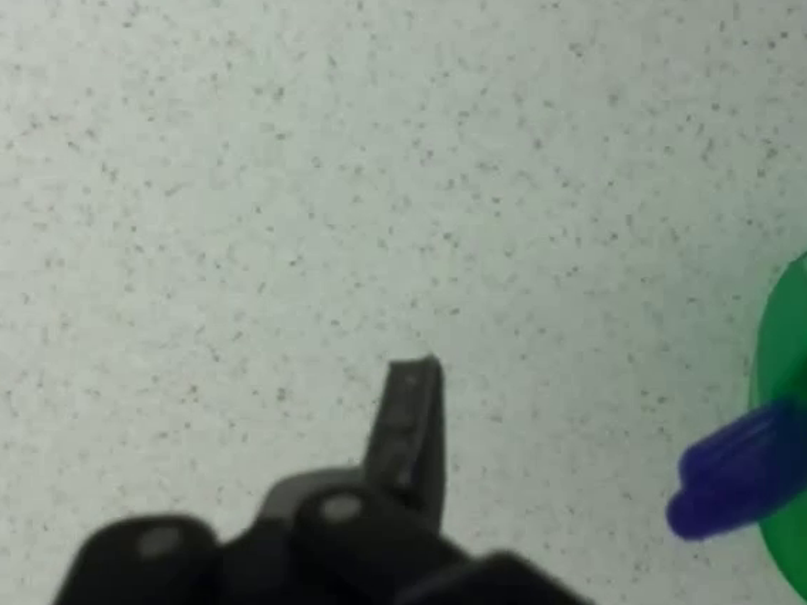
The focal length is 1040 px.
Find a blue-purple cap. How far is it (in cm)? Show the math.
Pixel: (762, 466)
Edge pixels: (729, 424), (778, 507)
Size in pixels = sqrt((778 - 729)^2 + (507 - 424)^2) = 96 px
Real size: about 1.5 cm
Distance = focal length * real size / size in pixels = 1040 * 1.5 / 96 = 16.2 cm
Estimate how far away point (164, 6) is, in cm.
25.5
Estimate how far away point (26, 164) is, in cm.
26.9
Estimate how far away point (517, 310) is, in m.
0.267
